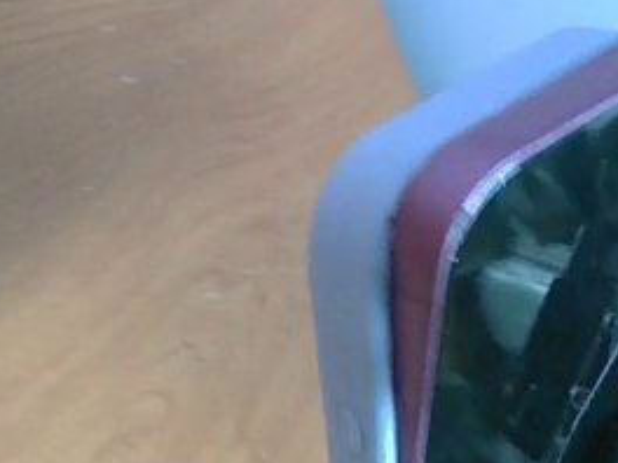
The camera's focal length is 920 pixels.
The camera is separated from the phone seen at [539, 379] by 142 millimetres.
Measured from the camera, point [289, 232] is 480 millimetres away.
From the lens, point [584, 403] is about 164 millimetres away.
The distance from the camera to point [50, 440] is 317 millimetres.
